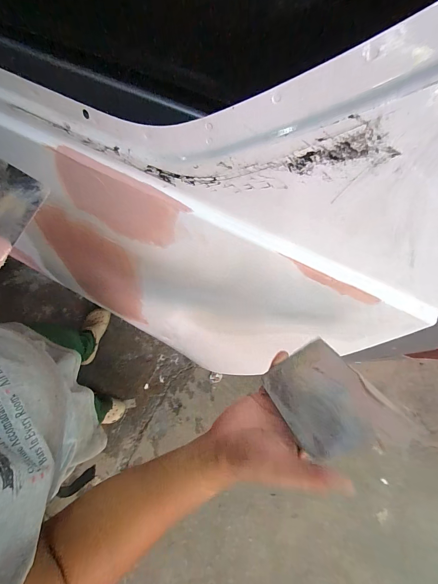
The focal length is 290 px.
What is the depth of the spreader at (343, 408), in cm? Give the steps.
Edges: (292, 353), (403, 448)
Physical span ≈ 16.0 cm
Apparent span = √((403 - 292)² + (448 - 353)²) = 146 px
Depth = focal length × physical span / apparent span = 290 × 16.0 / 146 = 31.8 cm
